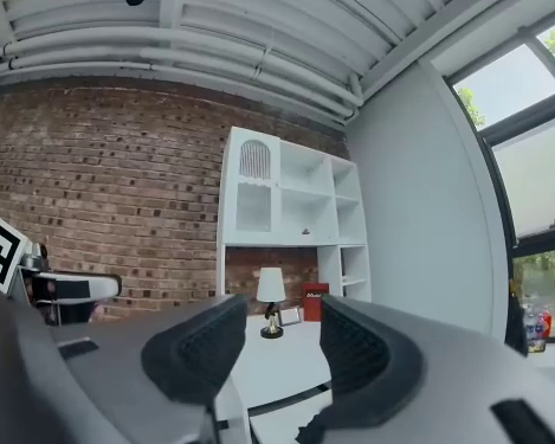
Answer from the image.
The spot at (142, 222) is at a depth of 94 cm.
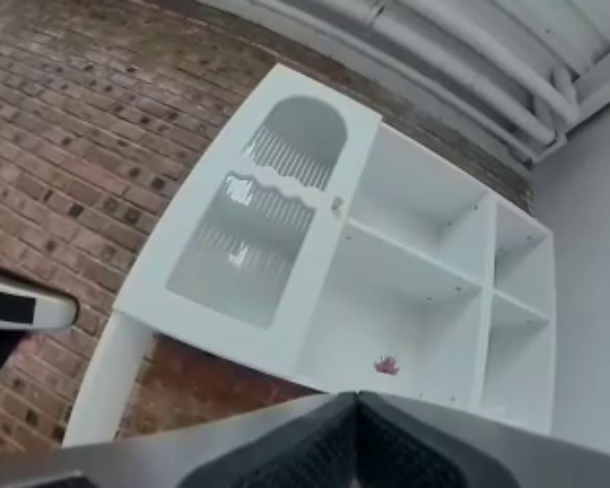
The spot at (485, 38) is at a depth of 88 cm.
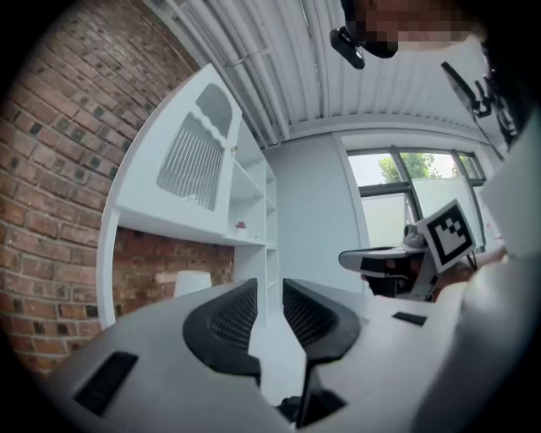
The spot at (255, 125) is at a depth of 126 cm.
